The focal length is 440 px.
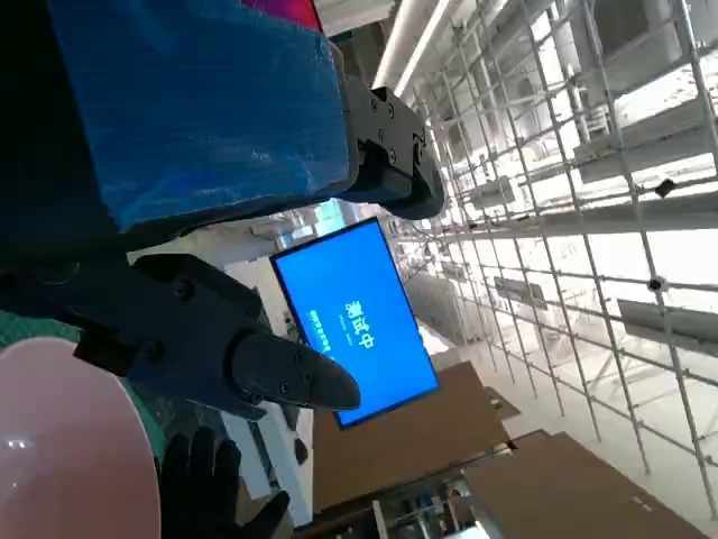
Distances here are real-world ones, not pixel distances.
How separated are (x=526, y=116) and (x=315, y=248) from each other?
3.226 meters

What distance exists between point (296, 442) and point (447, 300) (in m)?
4.718

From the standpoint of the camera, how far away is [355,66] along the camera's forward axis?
5.330 m

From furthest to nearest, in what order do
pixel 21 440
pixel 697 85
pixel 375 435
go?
pixel 375 435, pixel 697 85, pixel 21 440

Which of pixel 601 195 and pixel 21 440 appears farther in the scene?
pixel 601 195

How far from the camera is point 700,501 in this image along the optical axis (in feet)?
9.134

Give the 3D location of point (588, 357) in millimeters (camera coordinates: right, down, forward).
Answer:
(2186, 808, 4140)

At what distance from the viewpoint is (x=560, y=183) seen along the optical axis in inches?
145.70

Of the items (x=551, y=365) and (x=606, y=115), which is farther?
(x=551, y=365)

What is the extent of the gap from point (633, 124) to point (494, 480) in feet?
8.586

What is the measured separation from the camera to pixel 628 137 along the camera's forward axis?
2808 millimetres

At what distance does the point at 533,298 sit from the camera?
4.646m

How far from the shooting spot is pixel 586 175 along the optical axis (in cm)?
330.9

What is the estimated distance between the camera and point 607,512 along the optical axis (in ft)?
8.765

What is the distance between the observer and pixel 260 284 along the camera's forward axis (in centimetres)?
149.4

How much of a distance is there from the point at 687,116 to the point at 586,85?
86.3 centimetres

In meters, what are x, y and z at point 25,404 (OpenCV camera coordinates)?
(-0.241, 0.096, 0.316)

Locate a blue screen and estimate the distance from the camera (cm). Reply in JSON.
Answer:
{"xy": [353, 320], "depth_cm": 142.4}
